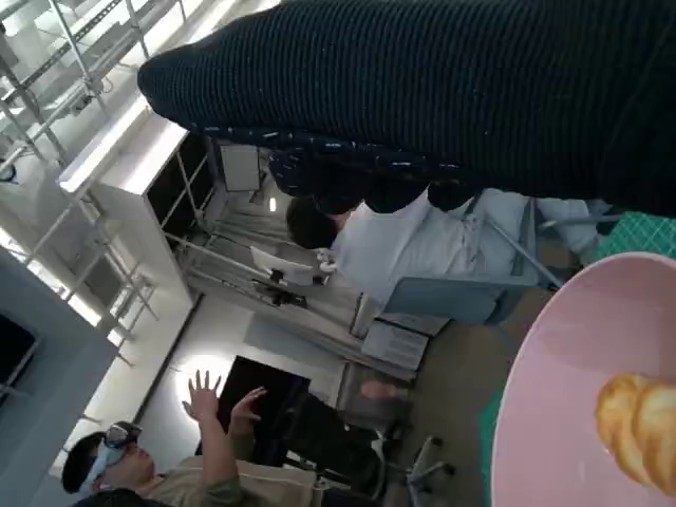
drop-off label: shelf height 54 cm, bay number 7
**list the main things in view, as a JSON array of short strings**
["dark ribbed gripper hand", "pink plate", "bread", "green patterned surface", "person wearing headset", "seated person in white top", "monitor", "chairs", "metal frame"]

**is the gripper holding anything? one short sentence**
No, I can't see anything held in the gripper.

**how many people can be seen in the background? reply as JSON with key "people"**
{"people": 2}

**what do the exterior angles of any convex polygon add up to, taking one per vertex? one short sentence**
They always add up to 360 degrees.

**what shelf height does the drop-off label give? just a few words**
54 cm

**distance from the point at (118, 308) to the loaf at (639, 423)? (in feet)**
roughly 14.8 ft

